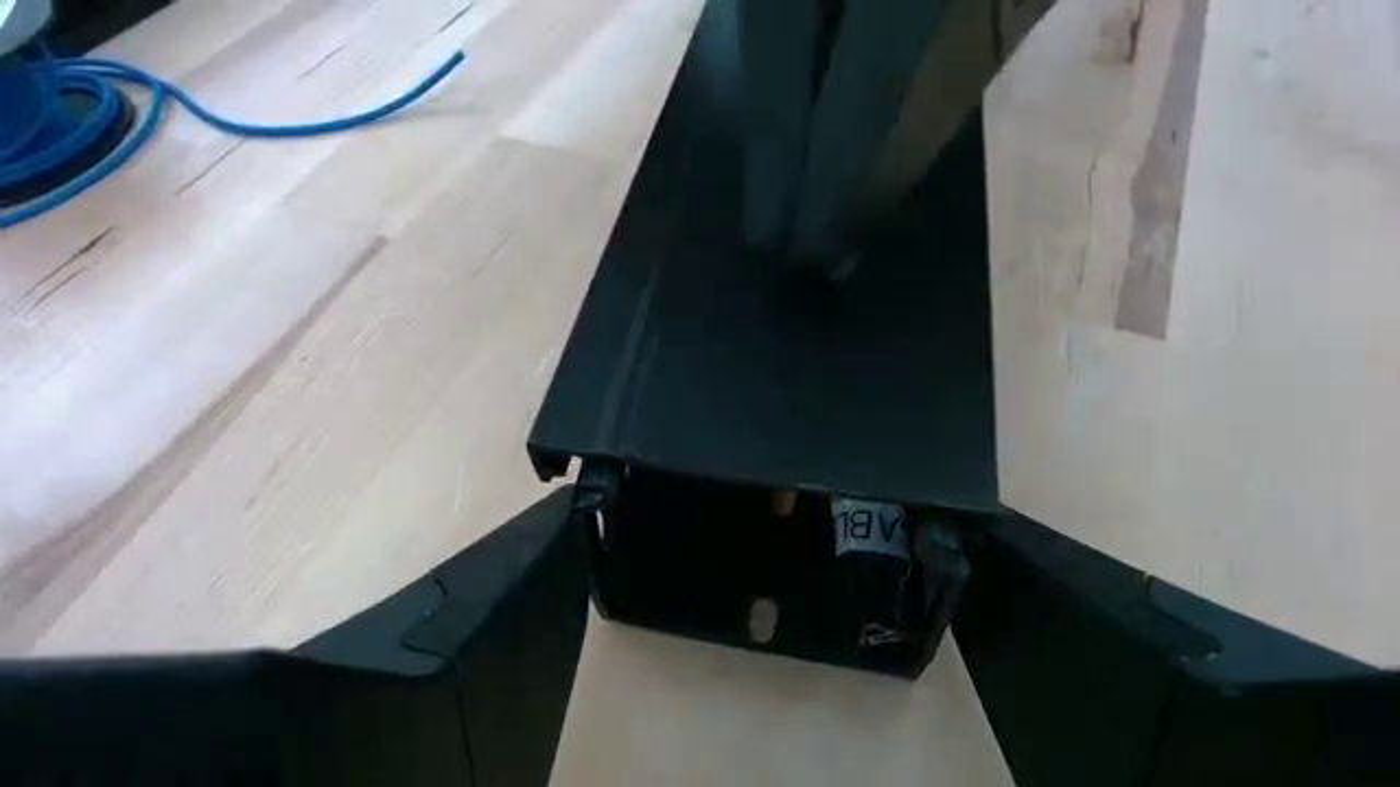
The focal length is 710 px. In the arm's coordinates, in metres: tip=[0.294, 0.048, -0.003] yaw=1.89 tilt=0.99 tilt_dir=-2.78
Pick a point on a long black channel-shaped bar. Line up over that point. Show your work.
Long black channel-shaped bar: pixel (790, 374)
Spot straight below the gripper: (771, 522)
Error right in the picture ≈ 0.003 m
Error up in the picture ≈ 0.008 m
Picture right, in the arm's axes = (cos(yaw), sin(yaw)) = (cos(1.89), sin(1.89)) = (-0.314, 0.949)
Picture up, in the arm's axes = (-sin(yaw), cos(yaw)) = (-0.949, -0.314)
Move = error right × picture right + error up × picture up = 0.003 × (-0.314, 0.949) + 0.008 × (-0.949, -0.314) = (-0.009, 0.000) m
Goal = tip + move = (0.294, 0.048) + (-0.009, 0.000) = (0.285, 0.048) m
Length of the move = √((-0.009)² + 0.000²) = 0.009 m
Already lined up (within 0.02 m)? 0.009 < 0.02, so yes
